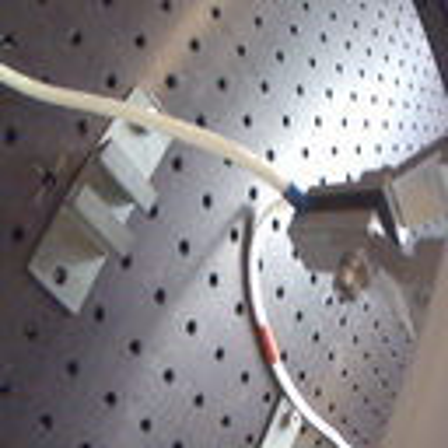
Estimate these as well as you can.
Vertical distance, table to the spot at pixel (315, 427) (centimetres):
0.0
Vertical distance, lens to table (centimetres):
17.8
